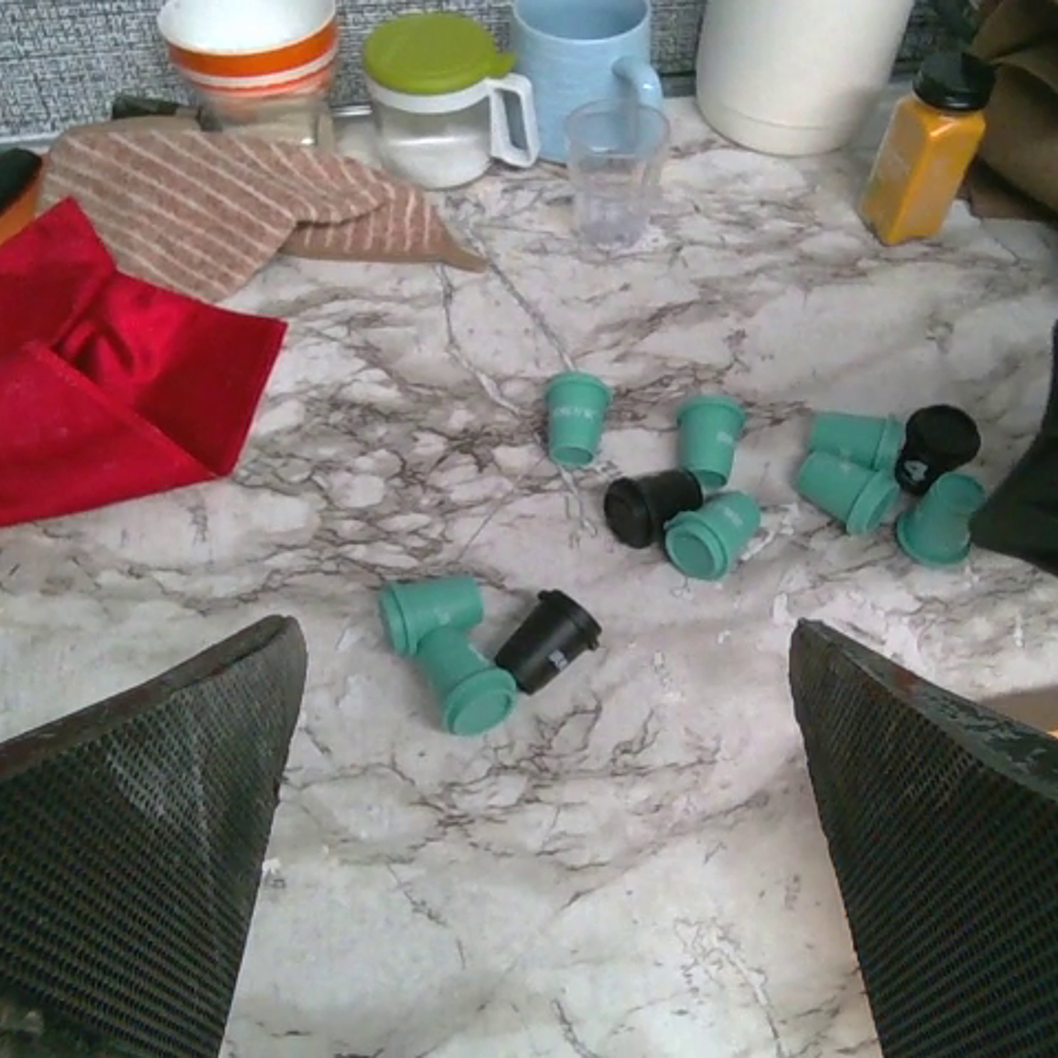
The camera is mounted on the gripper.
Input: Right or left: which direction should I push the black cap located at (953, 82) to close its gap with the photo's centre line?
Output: left
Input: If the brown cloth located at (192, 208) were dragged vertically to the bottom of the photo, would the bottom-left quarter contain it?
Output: yes
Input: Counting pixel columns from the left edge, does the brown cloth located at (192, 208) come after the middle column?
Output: no
